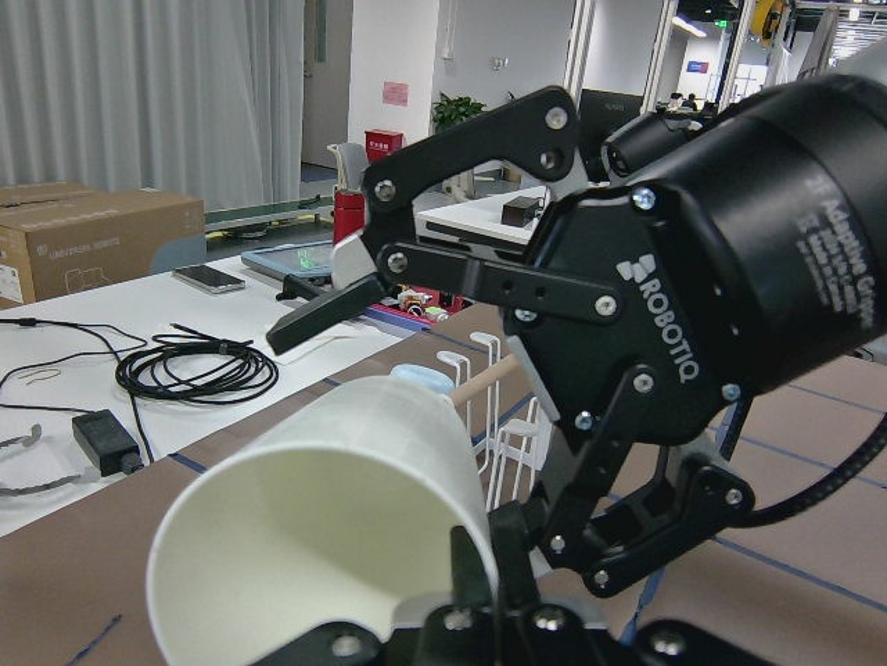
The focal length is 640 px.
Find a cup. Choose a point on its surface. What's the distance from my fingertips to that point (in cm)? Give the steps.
Where the fingertips would meet: pixel (496, 566), depth: about 16.0 cm
Cup: pixel (319, 526), depth: about 20.2 cm
Ahead = object depth - fingertip depth = 20.2 - 16.0 = 4.2 cm
Right of the fingertips: about -5.2 cm
Down from the fingertips: about 0.2 cm
Total distance = sqrt(ahead^2 + right^2 + down^2) = sqrt(4.2^2 + (-5.2)^2 + 0.2^2) = 6.7 cm
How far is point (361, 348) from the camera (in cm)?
114.6
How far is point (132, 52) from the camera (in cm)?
344.8
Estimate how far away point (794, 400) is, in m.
0.96
